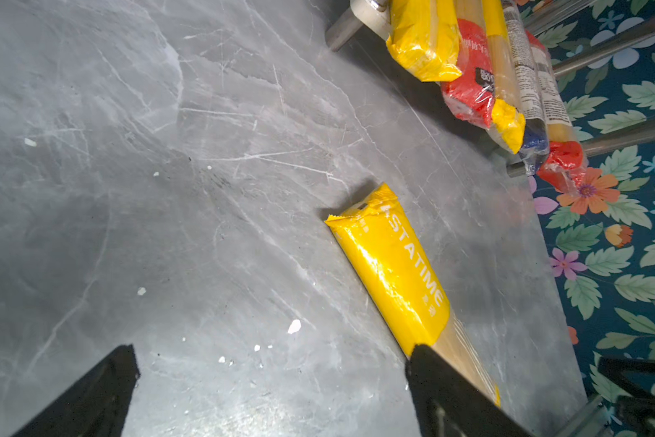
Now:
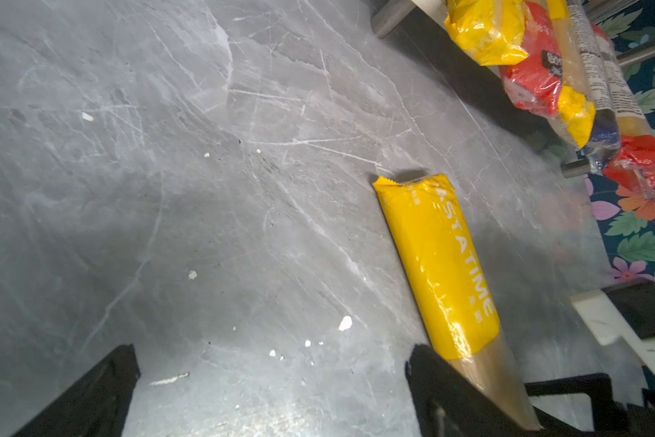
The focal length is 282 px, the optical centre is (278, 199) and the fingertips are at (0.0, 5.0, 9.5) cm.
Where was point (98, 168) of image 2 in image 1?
[42, 193]
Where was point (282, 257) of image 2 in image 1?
[232, 268]
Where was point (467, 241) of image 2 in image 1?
[414, 246]
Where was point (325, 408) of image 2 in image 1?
[273, 406]
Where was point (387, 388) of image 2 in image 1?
[334, 383]
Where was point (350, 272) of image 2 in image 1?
[300, 278]
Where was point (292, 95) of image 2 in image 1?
[244, 111]
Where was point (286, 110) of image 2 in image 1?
[238, 126]
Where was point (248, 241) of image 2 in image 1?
[198, 255]
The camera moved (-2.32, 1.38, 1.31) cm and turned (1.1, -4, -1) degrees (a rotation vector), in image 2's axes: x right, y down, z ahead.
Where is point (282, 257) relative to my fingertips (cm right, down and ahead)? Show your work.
Match in image 1: (232, 268)
Lens distortion: small
Corrected for the turn = (232, 268) rotated by (-1.1, 4, 1) degrees = (251, 272)
Disparity in x = 251 − 282 = -31 px
Pixels from centre = 251 − 278 = -27 px
Depth = (focal length × move right − pixels from centre × move ahead) / disparity = (282 × (-2.32) − (-27) × 1.31) / (-31) = (-654.24 − (-35.37)) / (-31) = -618.87 / (-31) = 20.0 cm
Right of the camera ≈ 0.3 cm
Down from the camera ≈ 3.9 cm
From the fingertips = (right, down, depth) − fingertips = (0.3, 3.9, 20.0) − (0.0, 5.0, 9.5) = (0.3, -1.1, 10.5) cm
Between the fingers? no
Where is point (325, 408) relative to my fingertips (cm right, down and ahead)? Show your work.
Match in image 1: (273, 406)
Lens distortion: small
Corrected for the turn = (273, 406) rotated by (-1.1, 4, 1) degrees = (289, 415)
Disparity in x = 289 − 325 = -36 px
Pixels from centre = 289 − 278 = 11 px
Depth = (focal length × move right − pixels from centre × move ahead) / disparity = (282 × (-2.32) − 11 × 1.31) / (-36) = (-654.24 − 14.41) / (-36) = -668.65 / (-36) = 18.6 cm
Right of the camera ≈ 3.2 cm
Down from the camera ≈ 13.0 cm
From the fingertips = (right, down, depth) − fingertips = (3.2, 13.0, 18.6) − (0.0, 5.0, 9.5) = (3.2, 8.0, 9.1) cm
Between the fingers? no
